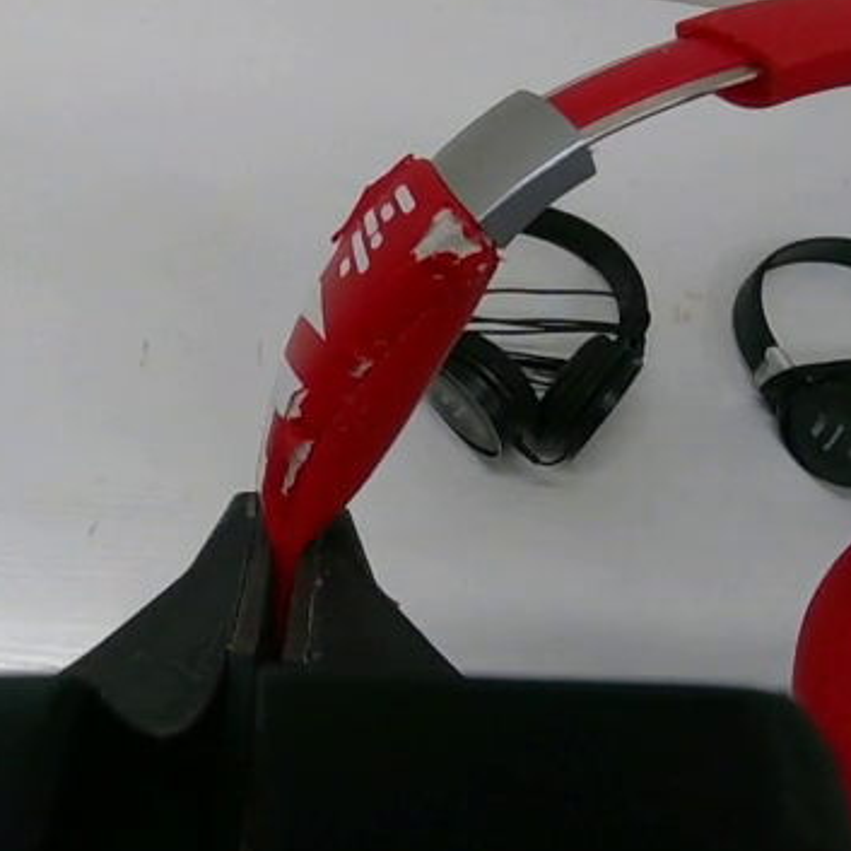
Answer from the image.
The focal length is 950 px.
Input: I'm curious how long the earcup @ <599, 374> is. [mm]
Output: 73
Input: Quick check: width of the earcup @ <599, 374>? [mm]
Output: 32
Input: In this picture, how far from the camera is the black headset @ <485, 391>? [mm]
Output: 479
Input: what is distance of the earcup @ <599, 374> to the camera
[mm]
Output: 492
